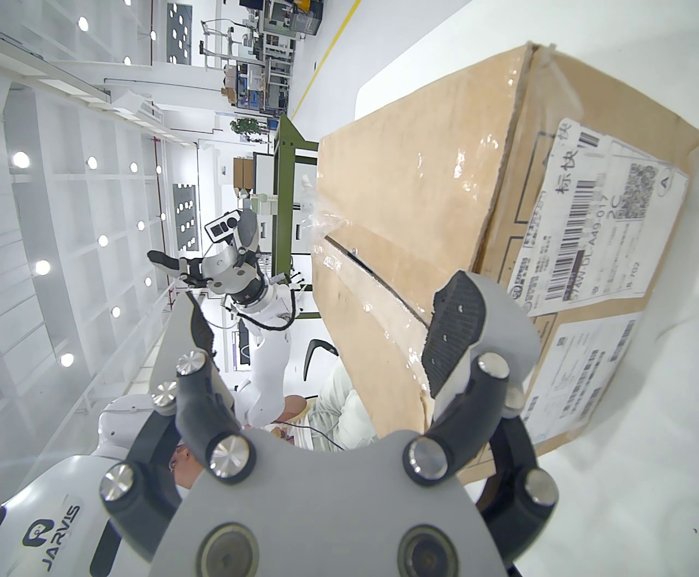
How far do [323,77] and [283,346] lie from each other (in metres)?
3.79

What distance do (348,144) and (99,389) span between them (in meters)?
6.38

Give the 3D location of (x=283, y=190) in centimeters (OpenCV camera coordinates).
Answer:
(-19.0, -29.5, 88.6)

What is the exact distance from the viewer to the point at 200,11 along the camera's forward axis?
470.6 cm

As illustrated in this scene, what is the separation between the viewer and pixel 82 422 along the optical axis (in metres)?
3.96

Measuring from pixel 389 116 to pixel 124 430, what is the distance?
2.045ft

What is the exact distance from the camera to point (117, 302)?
5.14 metres

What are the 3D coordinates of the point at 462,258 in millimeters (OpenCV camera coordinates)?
(52, -8, 109)

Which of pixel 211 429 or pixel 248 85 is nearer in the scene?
pixel 211 429

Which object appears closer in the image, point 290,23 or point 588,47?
point 588,47

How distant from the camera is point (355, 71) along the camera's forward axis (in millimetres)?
2256

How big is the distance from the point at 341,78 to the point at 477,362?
3259mm

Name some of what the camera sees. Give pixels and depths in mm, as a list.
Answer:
- tape [354,241]: 230 mm

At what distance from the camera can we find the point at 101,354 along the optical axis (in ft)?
15.28

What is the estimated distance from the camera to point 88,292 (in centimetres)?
444.3

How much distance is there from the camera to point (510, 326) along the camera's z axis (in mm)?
75

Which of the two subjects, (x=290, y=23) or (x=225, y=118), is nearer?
(x=290, y=23)

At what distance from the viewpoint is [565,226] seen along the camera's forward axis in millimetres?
104
